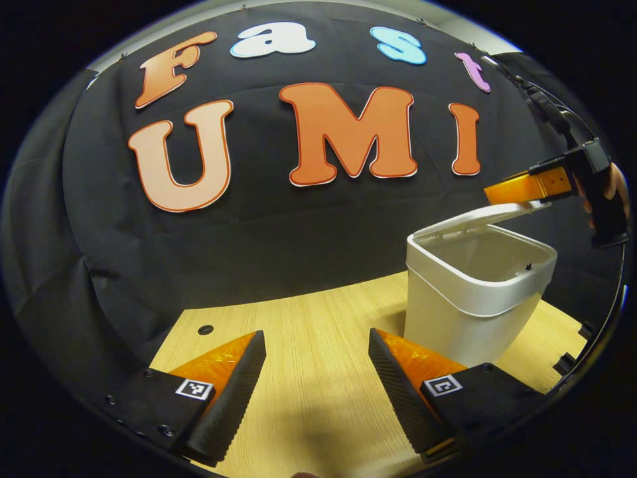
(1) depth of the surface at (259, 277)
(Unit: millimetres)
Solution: 597 millimetres.
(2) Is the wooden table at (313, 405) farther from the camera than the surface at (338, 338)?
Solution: No.
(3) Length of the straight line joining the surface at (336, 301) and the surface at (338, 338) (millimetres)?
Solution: 169 millimetres.
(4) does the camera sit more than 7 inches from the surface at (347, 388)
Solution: Yes.
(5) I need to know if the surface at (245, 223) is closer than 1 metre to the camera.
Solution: Yes.
